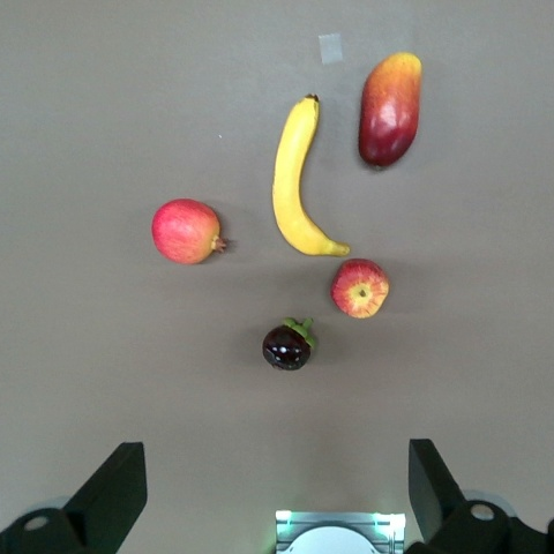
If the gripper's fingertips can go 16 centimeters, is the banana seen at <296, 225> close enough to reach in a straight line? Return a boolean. false
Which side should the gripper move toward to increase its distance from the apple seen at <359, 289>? left
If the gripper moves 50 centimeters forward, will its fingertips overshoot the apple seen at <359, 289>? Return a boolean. true
